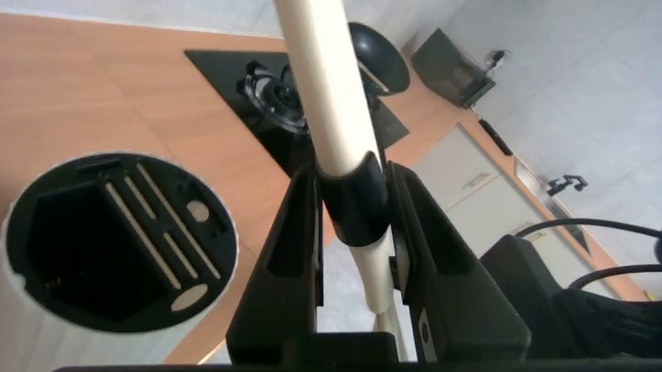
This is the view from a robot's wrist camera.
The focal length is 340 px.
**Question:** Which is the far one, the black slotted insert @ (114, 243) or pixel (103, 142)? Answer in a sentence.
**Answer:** In terms of distance to the camera, between the black slotted insert @ (114, 243) and pixel (103, 142) the larger belongs to pixel (103, 142).

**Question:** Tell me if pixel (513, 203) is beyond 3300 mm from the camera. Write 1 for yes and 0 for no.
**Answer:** 0

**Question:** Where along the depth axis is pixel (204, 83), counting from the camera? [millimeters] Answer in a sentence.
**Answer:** The camera sees pixel (204, 83) at a depth of 683 mm.

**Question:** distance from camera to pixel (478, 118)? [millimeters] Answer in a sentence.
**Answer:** In this image, the depth of pixel (478, 118) is roughly 1574 mm.

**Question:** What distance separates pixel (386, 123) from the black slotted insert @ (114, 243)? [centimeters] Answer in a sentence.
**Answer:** The distance separating pixel (386, 123) and the black slotted insert @ (114, 243) is roughly 86.9 cm.

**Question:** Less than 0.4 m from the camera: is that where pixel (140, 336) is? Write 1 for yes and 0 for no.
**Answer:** 1

